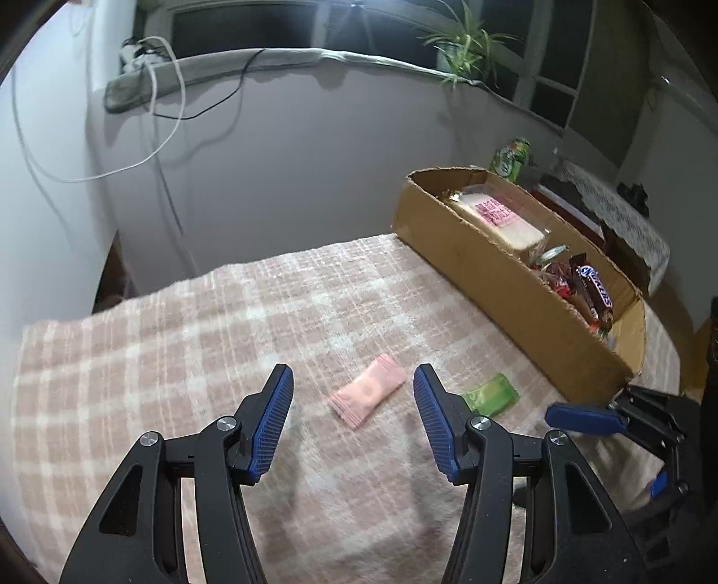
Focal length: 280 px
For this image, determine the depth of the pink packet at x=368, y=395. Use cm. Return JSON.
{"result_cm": 14.8}
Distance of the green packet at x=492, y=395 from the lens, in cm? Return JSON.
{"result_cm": 15.5}
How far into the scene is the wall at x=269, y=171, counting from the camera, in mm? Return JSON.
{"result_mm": 518}
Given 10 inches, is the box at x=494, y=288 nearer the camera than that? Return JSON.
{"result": true}
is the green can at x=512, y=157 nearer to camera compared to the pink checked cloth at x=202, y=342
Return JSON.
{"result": false}
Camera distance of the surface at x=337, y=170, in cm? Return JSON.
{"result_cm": 58.8}
